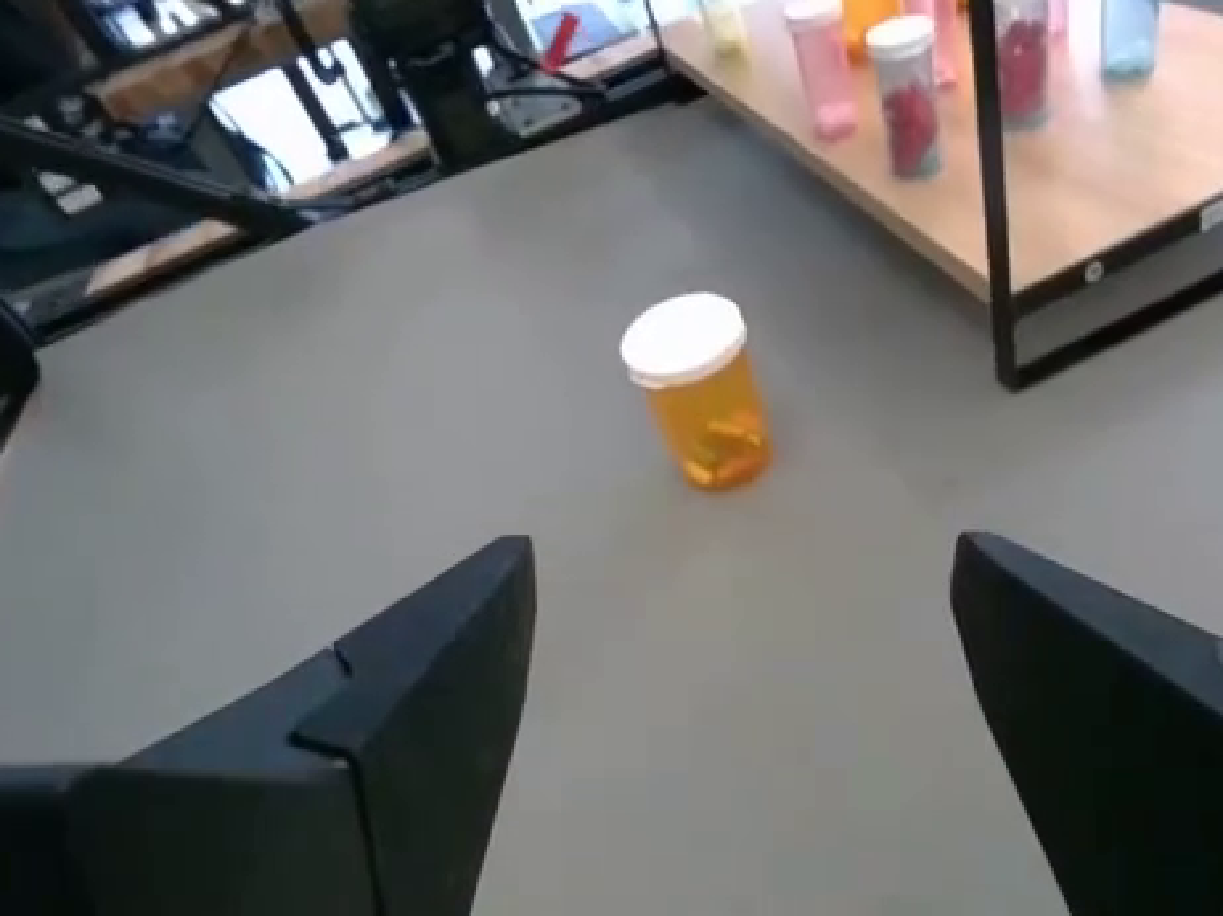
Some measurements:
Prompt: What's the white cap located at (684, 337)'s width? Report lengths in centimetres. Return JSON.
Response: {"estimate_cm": 4.5}

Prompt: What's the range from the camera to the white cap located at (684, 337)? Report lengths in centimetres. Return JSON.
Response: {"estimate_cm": 31.0}

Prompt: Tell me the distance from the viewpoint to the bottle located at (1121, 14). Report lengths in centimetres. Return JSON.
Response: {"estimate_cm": 37.1}

